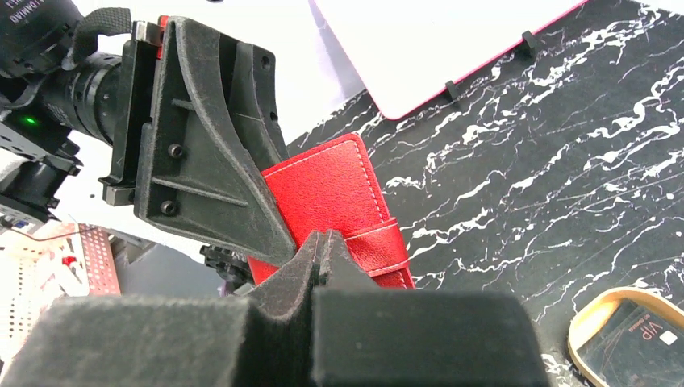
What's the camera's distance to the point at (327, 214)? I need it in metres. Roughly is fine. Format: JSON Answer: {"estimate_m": 0.16}
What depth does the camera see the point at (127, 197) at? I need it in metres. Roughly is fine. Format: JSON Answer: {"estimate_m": 0.17}
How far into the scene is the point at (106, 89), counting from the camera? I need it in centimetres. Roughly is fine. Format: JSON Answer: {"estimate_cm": 19}
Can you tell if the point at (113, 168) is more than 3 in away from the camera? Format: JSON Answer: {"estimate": true}
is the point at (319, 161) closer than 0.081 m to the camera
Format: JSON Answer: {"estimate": false}
